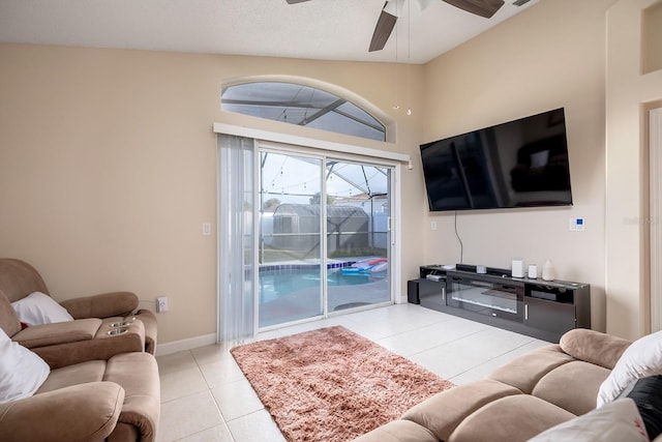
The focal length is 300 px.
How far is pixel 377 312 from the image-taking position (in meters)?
4.21

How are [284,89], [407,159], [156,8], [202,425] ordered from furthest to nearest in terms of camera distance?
1. [407,159]
2. [284,89]
3. [156,8]
4. [202,425]

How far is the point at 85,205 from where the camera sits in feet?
8.50

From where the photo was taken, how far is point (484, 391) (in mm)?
1356

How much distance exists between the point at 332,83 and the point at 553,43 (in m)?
2.52

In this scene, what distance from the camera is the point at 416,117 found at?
4.75 m

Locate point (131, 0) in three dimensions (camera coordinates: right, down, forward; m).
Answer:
(-1.40, -1.55, 2.12)

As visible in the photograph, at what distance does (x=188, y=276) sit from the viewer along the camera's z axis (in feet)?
9.95

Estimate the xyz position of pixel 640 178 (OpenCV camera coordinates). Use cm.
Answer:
(270, -37, 263)

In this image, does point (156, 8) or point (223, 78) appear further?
point (223, 78)

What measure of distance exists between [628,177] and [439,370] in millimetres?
2400

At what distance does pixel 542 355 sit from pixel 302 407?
4.94ft

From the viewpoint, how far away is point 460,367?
2551mm

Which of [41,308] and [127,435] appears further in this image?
[41,308]

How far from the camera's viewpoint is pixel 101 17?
88.5 inches

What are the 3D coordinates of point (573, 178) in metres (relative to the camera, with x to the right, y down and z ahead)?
(2.59, -0.45, 3.22)

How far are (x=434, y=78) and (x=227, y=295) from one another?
429 cm

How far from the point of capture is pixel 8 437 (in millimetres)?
1003

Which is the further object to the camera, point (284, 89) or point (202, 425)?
point (284, 89)

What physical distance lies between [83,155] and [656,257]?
5.04 metres

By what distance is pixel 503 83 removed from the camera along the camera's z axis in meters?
3.80

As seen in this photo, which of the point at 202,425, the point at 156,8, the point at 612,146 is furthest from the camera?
the point at 612,146

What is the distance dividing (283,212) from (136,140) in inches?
65.8
